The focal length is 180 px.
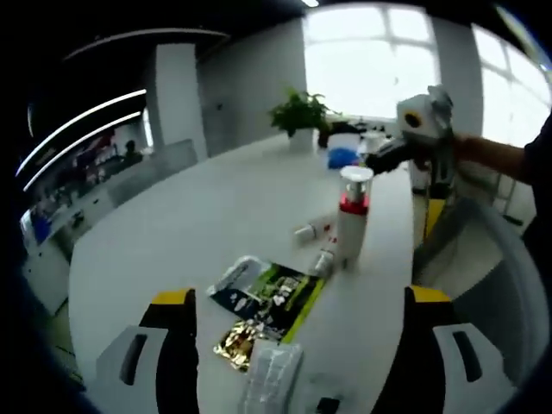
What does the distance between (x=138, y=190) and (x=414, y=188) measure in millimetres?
2719

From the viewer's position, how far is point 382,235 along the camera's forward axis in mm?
347

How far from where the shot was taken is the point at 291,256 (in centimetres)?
32.6

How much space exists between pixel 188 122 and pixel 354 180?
2817mm

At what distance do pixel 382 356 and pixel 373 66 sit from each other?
8.038 feet

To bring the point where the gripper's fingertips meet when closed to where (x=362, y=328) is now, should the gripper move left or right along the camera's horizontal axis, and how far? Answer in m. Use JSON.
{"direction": "right", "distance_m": 0.094}

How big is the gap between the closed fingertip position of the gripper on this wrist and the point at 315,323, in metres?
0.135

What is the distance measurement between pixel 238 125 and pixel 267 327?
9.785ft

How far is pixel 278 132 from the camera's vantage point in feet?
8.055

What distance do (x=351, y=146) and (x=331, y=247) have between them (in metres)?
0.520

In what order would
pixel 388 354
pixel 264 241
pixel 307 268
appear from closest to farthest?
pixel 388 354 < pixel 307 268 < pixel 264 241

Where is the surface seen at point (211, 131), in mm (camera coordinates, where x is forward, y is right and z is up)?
(2847, -1492, 1472)

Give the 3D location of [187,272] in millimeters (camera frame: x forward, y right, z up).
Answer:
(297, -206, -116)

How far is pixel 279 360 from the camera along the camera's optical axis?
0.526ft

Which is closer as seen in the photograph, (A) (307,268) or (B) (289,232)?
(A) (307,268)

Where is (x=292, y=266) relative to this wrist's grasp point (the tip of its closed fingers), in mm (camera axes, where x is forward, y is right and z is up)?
(181, 1, -41)

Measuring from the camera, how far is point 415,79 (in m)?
1.323

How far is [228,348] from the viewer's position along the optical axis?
0.588ft

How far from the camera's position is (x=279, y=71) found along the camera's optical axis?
1.932 meters

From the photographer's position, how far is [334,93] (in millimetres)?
1880

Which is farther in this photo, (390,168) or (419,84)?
(419,84)

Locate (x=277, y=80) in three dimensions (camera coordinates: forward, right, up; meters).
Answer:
(2.024, -0.229, 1.806)

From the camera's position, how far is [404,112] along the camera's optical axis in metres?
0.180

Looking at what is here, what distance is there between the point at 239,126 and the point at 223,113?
1.335ft

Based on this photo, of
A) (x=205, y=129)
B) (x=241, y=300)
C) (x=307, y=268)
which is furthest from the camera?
(x=205, y=129)

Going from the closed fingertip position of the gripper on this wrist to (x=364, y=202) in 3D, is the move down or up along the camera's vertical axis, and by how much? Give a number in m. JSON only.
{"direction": "up", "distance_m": 0.063}

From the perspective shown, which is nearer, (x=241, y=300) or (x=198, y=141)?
(x=241, y=300)
